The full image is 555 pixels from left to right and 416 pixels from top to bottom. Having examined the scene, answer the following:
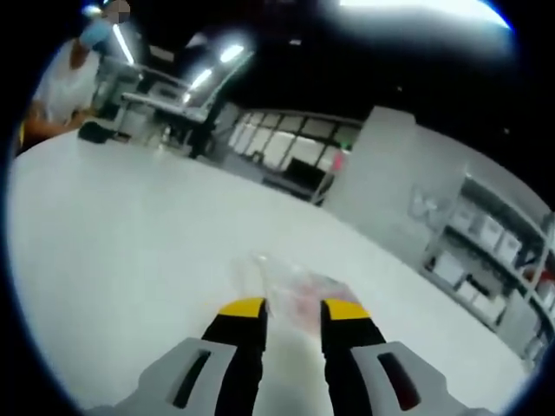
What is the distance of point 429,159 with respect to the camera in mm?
1953

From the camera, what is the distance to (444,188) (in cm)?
180.2

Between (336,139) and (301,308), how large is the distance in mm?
3791

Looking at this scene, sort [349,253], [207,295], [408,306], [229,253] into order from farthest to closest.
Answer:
[349,253] > [408,306] > [229,253] > [207,295]

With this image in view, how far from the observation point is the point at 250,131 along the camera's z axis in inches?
191.69

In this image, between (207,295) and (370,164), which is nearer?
(207,295)

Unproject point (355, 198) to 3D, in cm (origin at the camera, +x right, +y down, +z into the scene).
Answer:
(95.9, -21.2, 251.8)

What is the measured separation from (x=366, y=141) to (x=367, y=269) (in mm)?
2669

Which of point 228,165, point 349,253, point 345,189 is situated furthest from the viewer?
point 345,189

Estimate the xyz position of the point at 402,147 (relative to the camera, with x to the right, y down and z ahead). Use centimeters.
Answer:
(167.4, -96.5, 218.9)

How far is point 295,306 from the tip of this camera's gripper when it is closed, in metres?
0.04

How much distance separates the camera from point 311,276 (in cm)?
21.5

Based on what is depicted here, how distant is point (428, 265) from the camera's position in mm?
1702

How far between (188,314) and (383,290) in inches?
12.74

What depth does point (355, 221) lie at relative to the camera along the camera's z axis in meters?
2.49

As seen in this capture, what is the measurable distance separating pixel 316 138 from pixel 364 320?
4.08 m

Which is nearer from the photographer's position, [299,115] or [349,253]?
[349,253]

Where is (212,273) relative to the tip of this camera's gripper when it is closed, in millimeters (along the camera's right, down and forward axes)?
(-75, -5, 11)

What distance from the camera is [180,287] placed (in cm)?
10.5

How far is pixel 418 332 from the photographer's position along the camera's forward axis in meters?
0.18

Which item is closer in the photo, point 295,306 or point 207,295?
point 207,295

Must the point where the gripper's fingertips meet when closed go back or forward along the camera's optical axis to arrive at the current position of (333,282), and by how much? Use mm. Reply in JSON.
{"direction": "forward", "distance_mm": 94}

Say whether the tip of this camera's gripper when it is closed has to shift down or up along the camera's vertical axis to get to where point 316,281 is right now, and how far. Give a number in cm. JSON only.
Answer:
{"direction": "down", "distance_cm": 2.6}

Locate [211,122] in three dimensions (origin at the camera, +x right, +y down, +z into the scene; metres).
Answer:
(-0.276, -0.325, 0.557)

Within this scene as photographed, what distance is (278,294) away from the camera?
0.16 metres

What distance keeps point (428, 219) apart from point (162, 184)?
2644mm

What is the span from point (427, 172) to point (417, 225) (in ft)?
2.54
